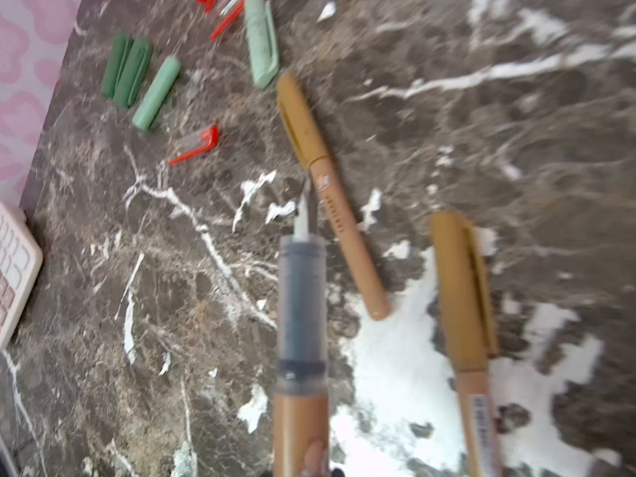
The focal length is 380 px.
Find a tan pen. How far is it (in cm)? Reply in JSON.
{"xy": [297, 119], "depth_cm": 20.2}
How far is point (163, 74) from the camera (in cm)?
28.9
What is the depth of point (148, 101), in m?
0.295
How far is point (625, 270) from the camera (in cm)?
12.6
